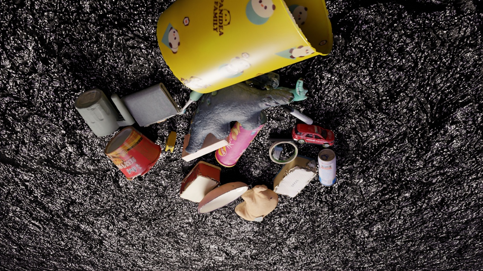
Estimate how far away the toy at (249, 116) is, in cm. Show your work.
Edges: (189, 137), (294, 96)
Actual size ≈ 28.1 cm
Size in the image = sqrt((294 - 189)^2 + (137 - 96)^2) = 113 px
Focal length ≈ 350 px
Distance = focal length * actual size / size in the image = 350 * 28.1 / 113 = 87.0 cm
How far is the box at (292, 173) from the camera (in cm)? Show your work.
Edges: (311, 158), (277, 193)
Actual size ≈ 16.0 cm
Size in the image = sqrt((311 - 277)^2 + (193 - 158)^2) = 49 px
Distance = focal length * actual size / size in the image = 350 * 16.0 / 49 = 114.3 cm
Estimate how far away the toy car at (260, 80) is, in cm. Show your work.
Edges: (245, 82), (279, 78)
Actual size ≈ 8.2 cm
Size in the image = sqrt((279 - 245)^2 + (82 - 78)^2) = 34 px
Distance = focal length * actual size / size in the image = 350 * 8.2 / 34 = 84.4 cm
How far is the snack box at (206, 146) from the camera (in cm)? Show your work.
Edges: (181, 158), (226, 139)
Actual size ≈ 13.7 cm
Size in the image = sqrt((226 - 181)^2 + (158 - 139)^2) = 49 px
Distance = focal length * actual size / size in the image = 350 * 13.7 / 49 = 97.9 cm
